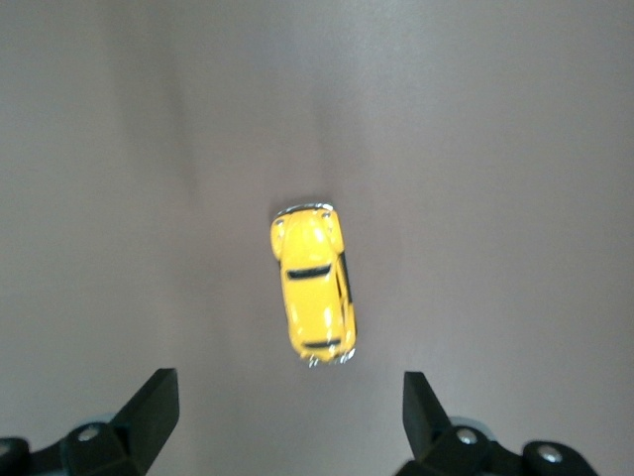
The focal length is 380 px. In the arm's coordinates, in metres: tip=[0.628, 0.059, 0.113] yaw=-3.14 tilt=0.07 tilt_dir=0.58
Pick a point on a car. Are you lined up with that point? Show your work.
Car: pixel (314, 283)
Where the gripper would land: (308, 313)
Gap right in the image ≈ 0.004 m
Gap up in the image ≈ 0.020 m
Image right, in the arm's axes = (cos(yaw), sin(yaw)) = (cos(-3.14), sin(-3.14)) = (-1.000, -0.002)
Image up, in the arm's axes = (-sin(yaw), cos(yaw)) = (0.002, -1.000)
Move = gap right × image right + gap up × image up = 0.004 × (-1.000, -0.002) + 0.020 × (0.002, -1.000) = (-0.004, -0.020) m
New position = tip + move = (0.628, 0.059) + (-0.004, -0.020) = (0.624, 0.039) m
Distance to move = √((-0.004)² + (-0.020)²) = 0.02040 m
Lined up (within 0.02 m)? 0.02040 ≥ 0.02, so no
